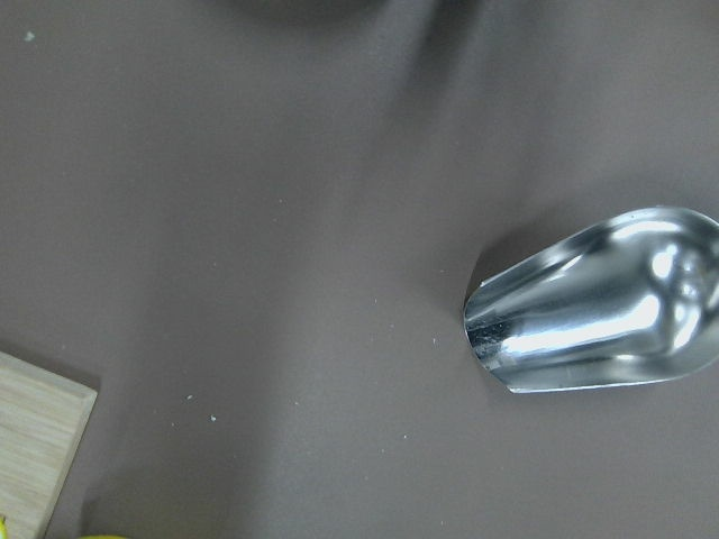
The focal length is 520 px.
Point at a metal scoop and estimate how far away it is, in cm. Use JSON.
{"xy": [615, 305], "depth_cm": 29.2}
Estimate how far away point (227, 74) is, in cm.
29.9
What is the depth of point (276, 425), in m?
0.315
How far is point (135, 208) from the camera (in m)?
0.304
